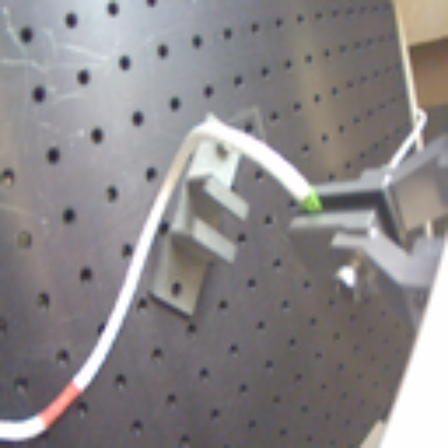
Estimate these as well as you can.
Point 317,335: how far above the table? It's 0.0 cm up.
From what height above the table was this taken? The camera is at 19.0 cm.
